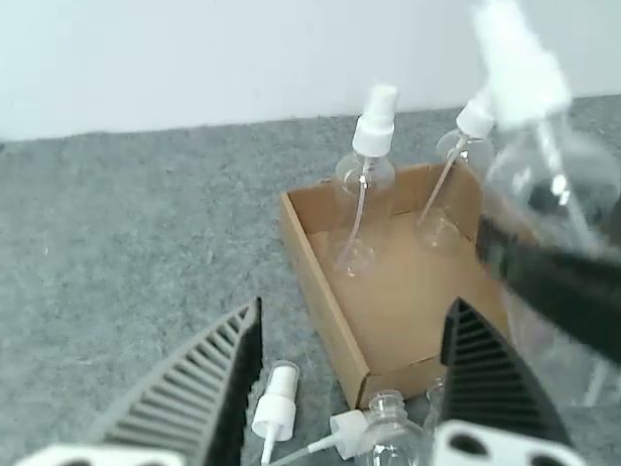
Query: What's the 3D distance point x=213, y=375 to point x=241, y=168? [centimetres]
Result: 35
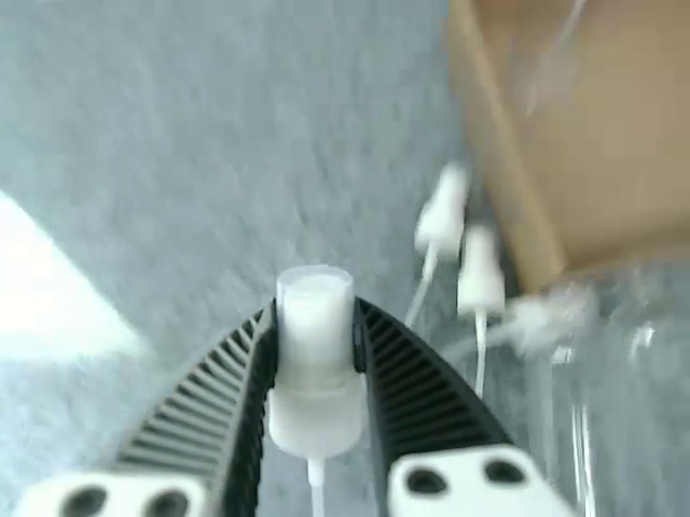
Query: What's the 3D distance point x=125, y=175 to point x=464, y=331? [centimetres]
Result: 20
